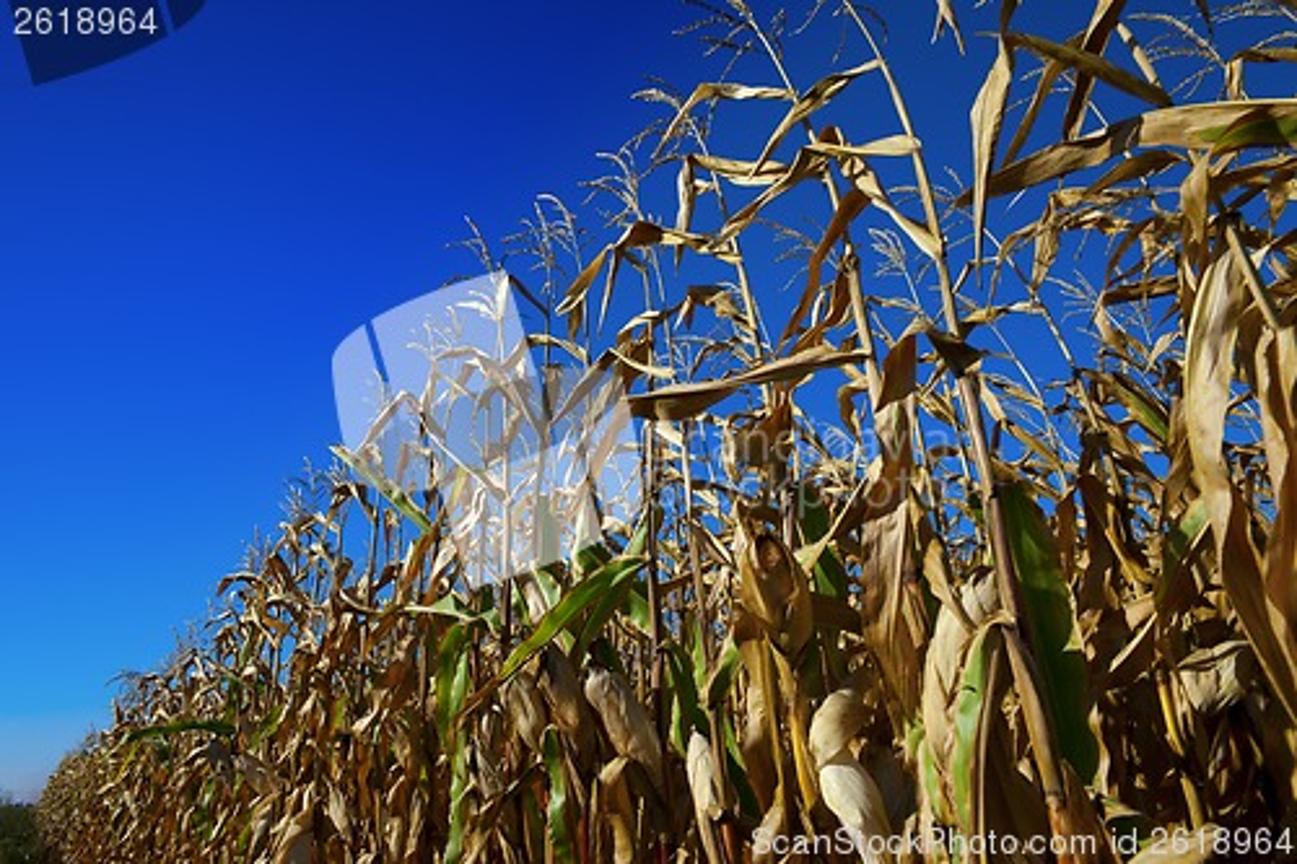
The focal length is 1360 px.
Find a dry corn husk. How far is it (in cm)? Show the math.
Position in the image: (626, 722)
Edges: (595, 668), (665, 784)
Apparent size = √((665 - 595)² + (784 - 668)²) = 135 px
Real size ≈ 22.0 cm
Depth = focal length · real size / apparent size = 1360 · 22.0 / 135 = 221.6 cm
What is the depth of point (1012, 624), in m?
1.615
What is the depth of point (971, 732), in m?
1.616
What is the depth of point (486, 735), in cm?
254.5
